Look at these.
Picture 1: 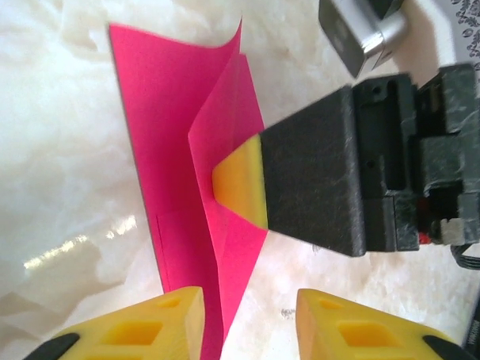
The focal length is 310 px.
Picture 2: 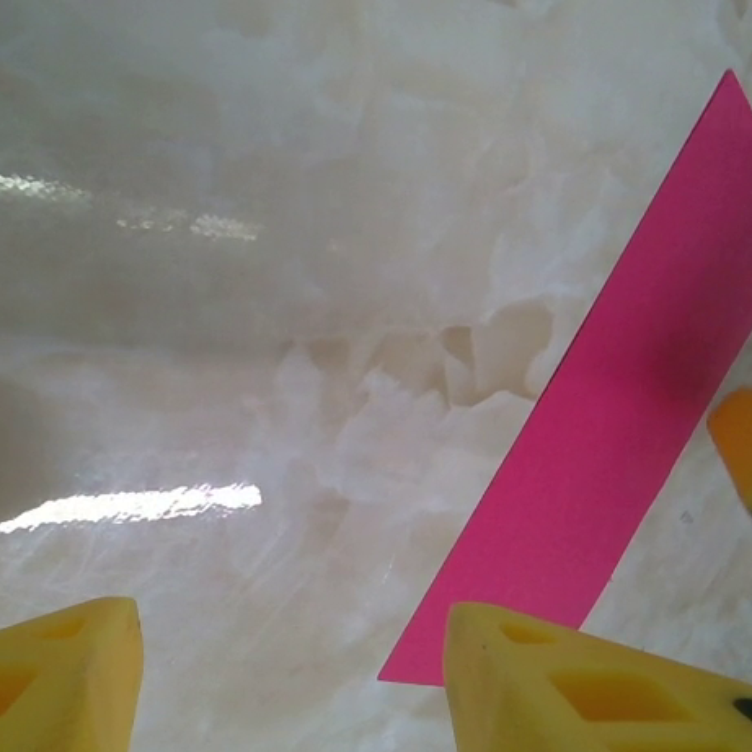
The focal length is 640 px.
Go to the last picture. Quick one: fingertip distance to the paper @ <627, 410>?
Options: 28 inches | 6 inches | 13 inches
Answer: 6 inches
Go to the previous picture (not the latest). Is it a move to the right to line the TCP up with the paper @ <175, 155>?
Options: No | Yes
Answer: No
